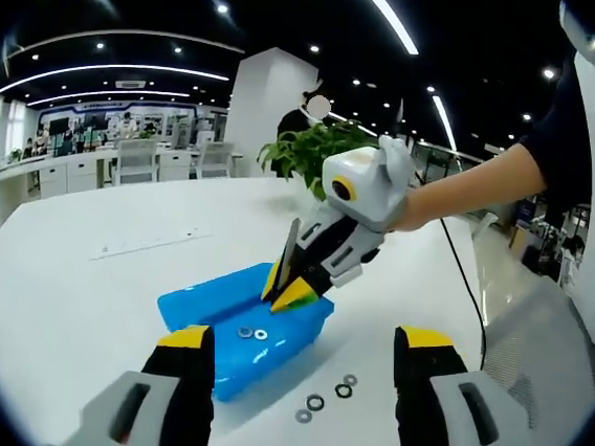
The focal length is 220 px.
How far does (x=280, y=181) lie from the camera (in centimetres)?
128.3

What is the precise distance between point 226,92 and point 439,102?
4.868m

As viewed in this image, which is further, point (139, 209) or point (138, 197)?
point (138, 197)

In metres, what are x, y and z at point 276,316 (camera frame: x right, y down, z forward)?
(-0.029, 0.125, 0.276)

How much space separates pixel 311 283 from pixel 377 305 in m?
0.195

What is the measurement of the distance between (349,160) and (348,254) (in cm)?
8.9

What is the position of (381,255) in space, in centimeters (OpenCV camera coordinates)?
(21.3, 8.3, 52.6)

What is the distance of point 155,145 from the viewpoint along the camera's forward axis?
1.909 metres

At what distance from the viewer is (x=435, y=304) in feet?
1.132

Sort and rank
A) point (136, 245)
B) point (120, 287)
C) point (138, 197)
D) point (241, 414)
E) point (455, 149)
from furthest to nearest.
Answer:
point (455, 149) → point (138, 197) → point (136, 245) → point (120, 287) → point (241, 414)

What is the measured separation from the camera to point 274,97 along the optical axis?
2.985m

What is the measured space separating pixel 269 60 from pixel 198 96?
308.4 centimetres

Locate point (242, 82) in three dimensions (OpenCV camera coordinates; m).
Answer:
(-0.957, -2.431, 3.169)

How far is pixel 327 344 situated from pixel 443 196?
0.743 feet

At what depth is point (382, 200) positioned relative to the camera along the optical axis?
0.596 feet

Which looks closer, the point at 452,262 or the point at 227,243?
the point at 227,243

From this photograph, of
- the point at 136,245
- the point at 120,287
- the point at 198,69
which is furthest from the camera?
the point at 198,69

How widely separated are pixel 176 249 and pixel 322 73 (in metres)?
4.327

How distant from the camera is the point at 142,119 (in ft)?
13.428

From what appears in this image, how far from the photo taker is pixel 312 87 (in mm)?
3392

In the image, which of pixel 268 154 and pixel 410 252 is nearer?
pixel 410 252

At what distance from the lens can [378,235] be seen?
0.203m

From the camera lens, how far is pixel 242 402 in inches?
5.96
